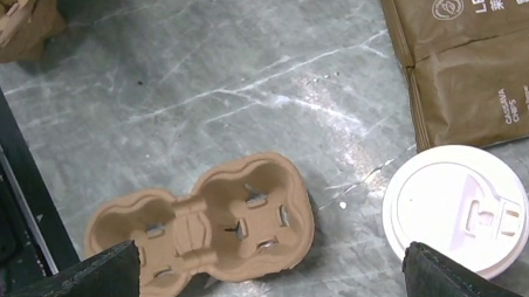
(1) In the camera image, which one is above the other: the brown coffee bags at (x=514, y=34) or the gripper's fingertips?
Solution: the brown coffee bags at (x=514, y=34)
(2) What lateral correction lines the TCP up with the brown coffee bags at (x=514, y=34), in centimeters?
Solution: right by 19.0 cm
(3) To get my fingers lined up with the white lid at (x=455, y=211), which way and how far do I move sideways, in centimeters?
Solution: right by 10.7 cm
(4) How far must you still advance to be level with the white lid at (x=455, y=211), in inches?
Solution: about 3.7 in
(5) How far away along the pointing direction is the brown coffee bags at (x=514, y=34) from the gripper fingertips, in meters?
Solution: about 0.266 m
